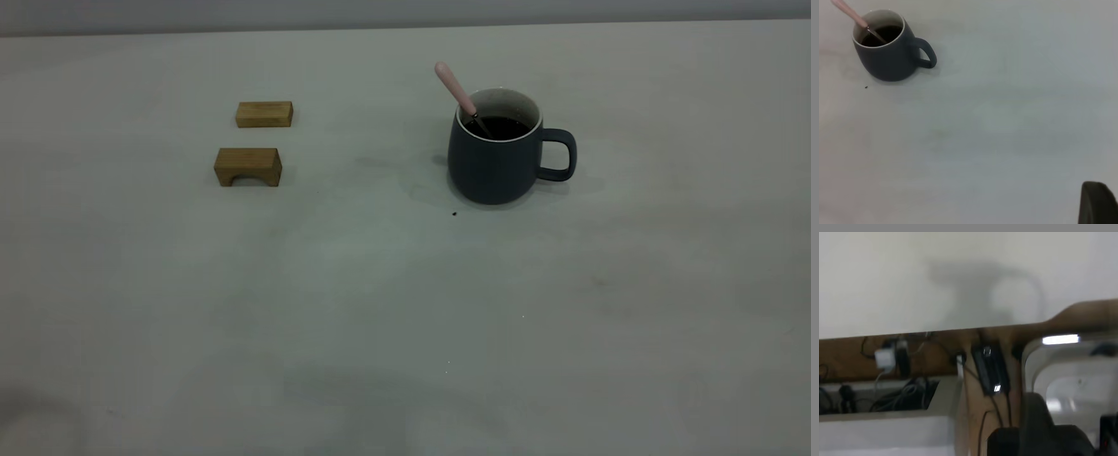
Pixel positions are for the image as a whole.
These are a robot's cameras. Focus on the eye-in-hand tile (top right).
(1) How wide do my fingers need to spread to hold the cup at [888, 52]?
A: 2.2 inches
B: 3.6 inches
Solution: B
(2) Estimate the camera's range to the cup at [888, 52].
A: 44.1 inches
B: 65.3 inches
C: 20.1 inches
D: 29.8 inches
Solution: C
